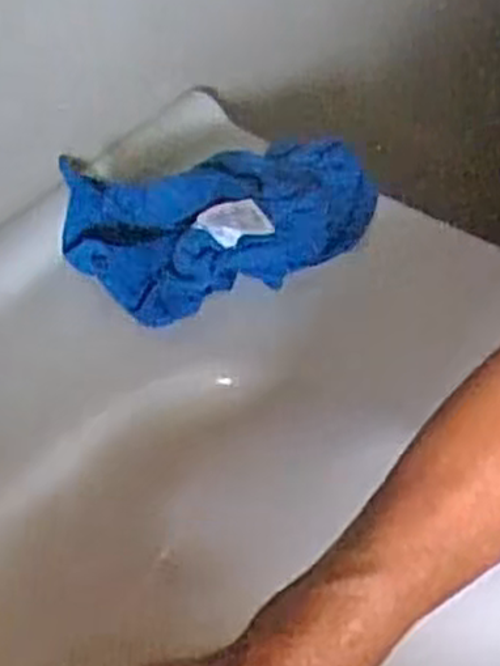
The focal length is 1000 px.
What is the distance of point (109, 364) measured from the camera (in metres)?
0.54

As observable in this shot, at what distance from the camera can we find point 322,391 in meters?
0.55

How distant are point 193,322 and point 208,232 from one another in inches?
1.95

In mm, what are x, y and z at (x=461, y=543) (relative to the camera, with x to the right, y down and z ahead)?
(69, 69, 329)

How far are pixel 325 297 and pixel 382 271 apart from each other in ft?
0.13

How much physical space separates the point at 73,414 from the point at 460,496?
0.854 feet

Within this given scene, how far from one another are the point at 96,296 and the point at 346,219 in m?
0.15

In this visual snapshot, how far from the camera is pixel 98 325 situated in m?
0.54

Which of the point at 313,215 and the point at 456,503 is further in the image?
the point at 313,215

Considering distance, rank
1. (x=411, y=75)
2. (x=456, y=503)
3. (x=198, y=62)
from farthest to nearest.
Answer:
(x=411, y=75)
(x=198, y=62)
(x=456, y=503)

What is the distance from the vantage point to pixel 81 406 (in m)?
0.53

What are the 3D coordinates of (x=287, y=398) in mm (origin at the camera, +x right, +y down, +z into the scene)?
(20, 36, 543)

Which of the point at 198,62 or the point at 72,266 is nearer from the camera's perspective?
the point at 72,266

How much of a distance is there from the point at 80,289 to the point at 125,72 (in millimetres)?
151

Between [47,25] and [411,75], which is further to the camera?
[411,75]

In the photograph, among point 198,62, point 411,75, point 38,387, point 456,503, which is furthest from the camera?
point 411,75

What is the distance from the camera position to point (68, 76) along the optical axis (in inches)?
23.80

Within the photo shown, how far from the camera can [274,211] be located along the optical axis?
558mm

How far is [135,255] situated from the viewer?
1.807 ft

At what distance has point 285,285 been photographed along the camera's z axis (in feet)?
1.85

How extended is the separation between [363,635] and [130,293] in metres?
0.27

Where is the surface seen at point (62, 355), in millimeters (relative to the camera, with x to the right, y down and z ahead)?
(-101, 12, 534)

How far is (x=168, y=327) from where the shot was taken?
54.3cm
